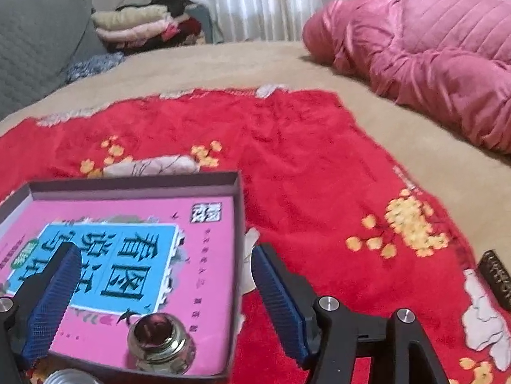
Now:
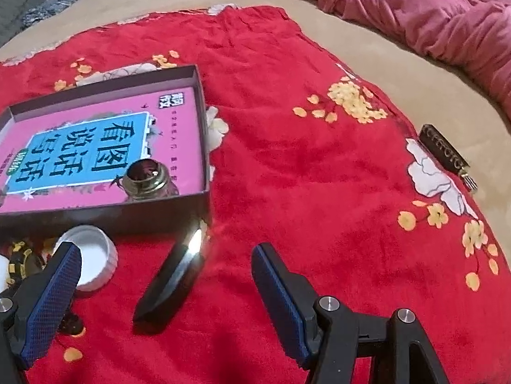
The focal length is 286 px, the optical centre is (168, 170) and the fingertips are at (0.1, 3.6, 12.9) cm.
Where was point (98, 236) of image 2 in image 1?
[93, 382]
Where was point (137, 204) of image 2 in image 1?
[141, 374]
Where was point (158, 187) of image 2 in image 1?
[169, 357]
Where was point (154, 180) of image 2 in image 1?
[165, 347]
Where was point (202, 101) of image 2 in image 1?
[242, 219]
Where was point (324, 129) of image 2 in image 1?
[379, 268]
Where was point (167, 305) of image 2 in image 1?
out of view
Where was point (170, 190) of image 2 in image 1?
[185, 355]
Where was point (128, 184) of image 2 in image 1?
[134, 343]
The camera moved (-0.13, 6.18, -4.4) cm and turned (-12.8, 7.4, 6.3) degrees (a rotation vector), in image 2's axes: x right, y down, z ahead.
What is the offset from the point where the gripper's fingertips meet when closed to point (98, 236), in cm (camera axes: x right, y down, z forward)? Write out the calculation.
In image 1: (93, 382)
Lens distortion: too large to triangulate
Estimated depth ≈ 21.1 cm
Right of the camera ≈ -5.4 cm
Down from the camera ≈ 5.0 cm
Offset = (right, down, depth) - fingertips = (-5.4, 5.0, 21.1) - (0.1, 3.6, 12.9) = (-5.5, 1.4, 8.2) cm
Is that point where the fingertips would close? no
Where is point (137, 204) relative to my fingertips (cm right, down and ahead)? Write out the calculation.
In image 1: (141, 374)
Lens distortion: too large to triangulate
Estimated depth ≈ 19.5 cm
Right of the camera = (x - centre x) * depth / focal length = (137 - 168) * 19.5 / 286 = -2.1 cm
Down from the camera = (y - centre y) * depth / focal length = (204 - 170) * 19.5 / 286 = 2.3 cm
Offset = (right, down, depth) - fingertips = (-2.1, 2.3, 19.5) - (0.1, 3.6, 12.9) = (-2.2, -1.3, 6.6) cm
Is that point where the fingertips would close? no
